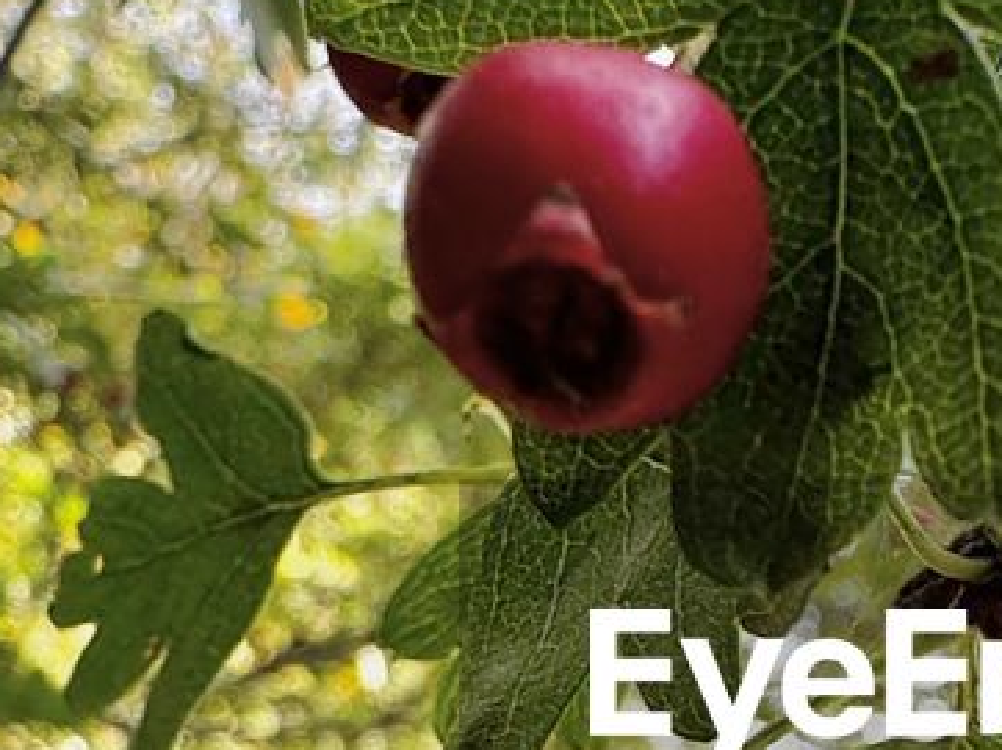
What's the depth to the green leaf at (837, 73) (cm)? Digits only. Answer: 8.2
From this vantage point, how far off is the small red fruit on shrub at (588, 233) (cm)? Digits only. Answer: 7.7
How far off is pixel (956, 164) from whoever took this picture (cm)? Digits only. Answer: 7.9
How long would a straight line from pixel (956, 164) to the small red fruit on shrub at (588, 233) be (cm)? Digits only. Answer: 1.1
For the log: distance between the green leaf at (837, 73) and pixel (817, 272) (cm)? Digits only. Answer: 0.6
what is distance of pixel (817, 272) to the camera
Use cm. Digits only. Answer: 8.4
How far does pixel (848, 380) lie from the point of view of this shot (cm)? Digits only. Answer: 8.4
